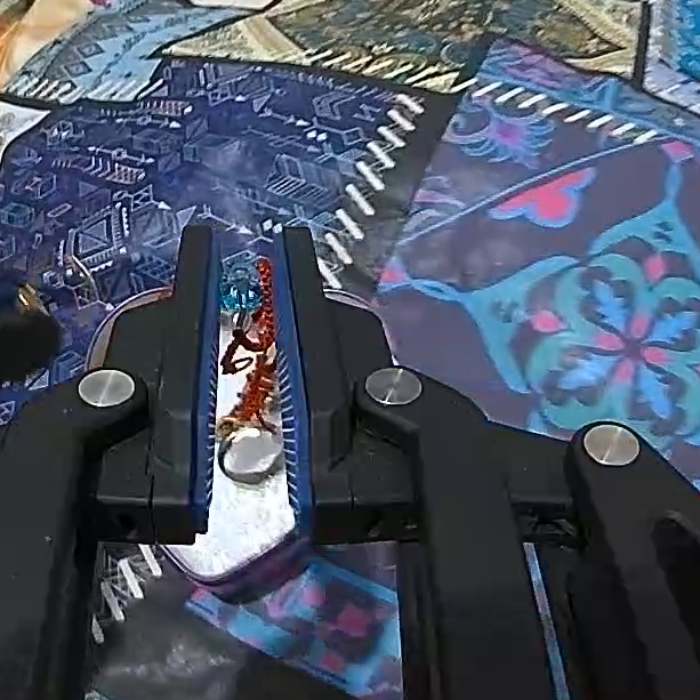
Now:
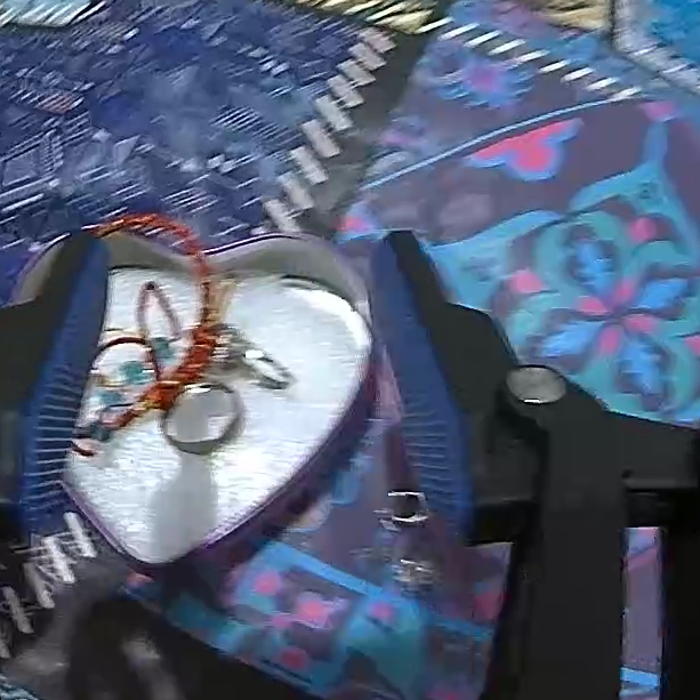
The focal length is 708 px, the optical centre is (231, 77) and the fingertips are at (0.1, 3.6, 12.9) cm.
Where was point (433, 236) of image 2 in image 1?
[462, 284]
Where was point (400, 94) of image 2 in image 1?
[431, 154]
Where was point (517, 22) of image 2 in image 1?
[544, 74]
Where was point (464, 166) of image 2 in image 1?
[490, 218]
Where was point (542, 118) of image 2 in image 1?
[563, 168]
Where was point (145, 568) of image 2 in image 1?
[205, 584]
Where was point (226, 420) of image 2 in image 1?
[274, 453]
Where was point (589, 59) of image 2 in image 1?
[612, 106]
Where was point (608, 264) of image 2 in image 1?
[623, 302]
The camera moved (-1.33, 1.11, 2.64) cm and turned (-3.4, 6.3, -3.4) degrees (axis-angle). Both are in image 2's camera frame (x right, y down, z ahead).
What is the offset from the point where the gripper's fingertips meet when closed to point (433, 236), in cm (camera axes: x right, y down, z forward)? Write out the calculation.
Same point in image 1: (462, 284)
Lens distortion: too large to triangulate
Depth ≈ 20.9 cm
Right of the camera ≈ 6.3 cm
Down from the camera ≈ 4.9 cm
Offset = (right, down, depth) - fingertips = (6.3, 4.9, 20.9) - (0.1, 3.6, 12.9) = (6.2, 1.3, 8.0) cm
Between the fingers? no
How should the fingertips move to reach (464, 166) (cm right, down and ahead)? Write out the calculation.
Same point in image 1: (490, 218)
Lens distortion: too large to triangulate
Depth ≈ 21.9 cm
Right of the camera ≈ 7.5 cm
Down from the camera ≈ 2.9 cm
Offset = (right, down, depth) - fingertips = (7.5, 2.9, 21.9) - (0.1, 3.6, 12.9) = (7.4, -0.7, 9.0) cm
Between the fingers? no
